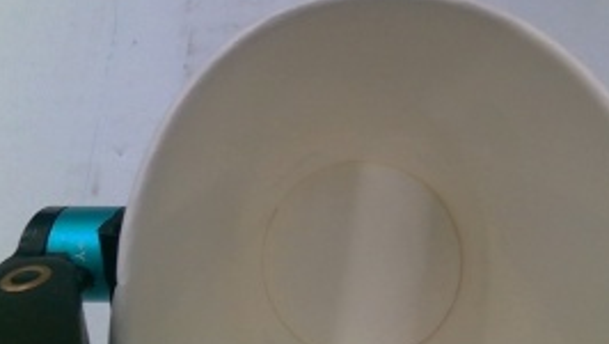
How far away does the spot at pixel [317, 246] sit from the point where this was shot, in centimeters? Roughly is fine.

11 centimeters

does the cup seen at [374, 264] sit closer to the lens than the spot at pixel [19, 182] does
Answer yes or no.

yes

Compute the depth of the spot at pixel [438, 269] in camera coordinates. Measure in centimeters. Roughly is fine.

11 centimeters

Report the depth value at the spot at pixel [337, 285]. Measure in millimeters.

115 millimeters

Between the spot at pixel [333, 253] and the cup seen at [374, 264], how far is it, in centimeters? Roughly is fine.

1 centimeter

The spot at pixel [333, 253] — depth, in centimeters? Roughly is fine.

11 centimeters

